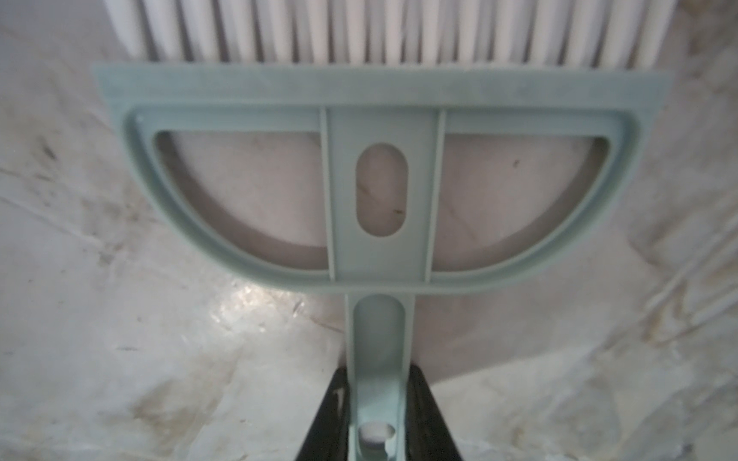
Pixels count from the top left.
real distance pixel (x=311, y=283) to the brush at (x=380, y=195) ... 3 centimetres
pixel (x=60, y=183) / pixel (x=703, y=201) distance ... 16 centimetres
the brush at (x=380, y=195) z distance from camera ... 7 centimetres
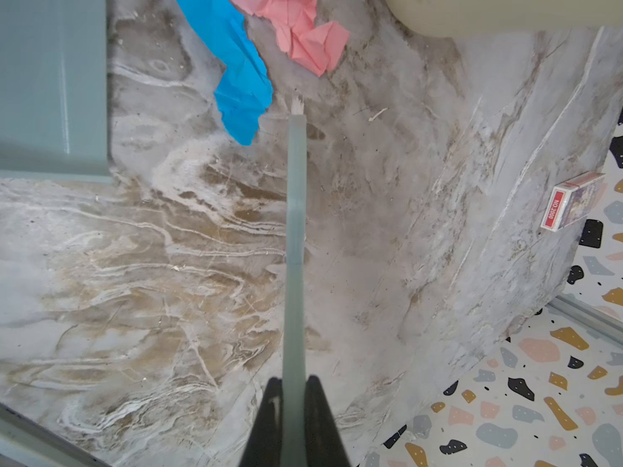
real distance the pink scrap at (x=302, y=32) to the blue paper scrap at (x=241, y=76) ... 4 centimetres
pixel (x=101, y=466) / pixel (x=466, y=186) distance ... 41 centimetres
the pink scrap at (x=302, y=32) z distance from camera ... 16 centimetres
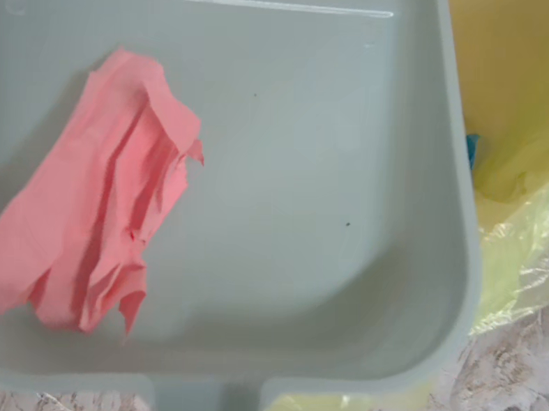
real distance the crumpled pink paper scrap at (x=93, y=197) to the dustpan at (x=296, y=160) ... 5 centimetres
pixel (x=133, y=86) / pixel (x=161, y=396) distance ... 8 centimetres
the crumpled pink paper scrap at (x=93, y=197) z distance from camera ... 11 centimetres
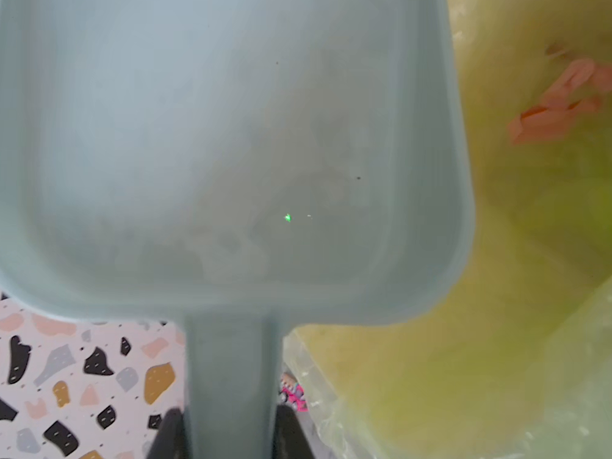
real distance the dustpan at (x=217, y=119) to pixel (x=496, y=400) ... 11 centimetres
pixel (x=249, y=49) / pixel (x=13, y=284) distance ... 9 centimetres
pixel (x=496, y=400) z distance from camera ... 13 centimetres
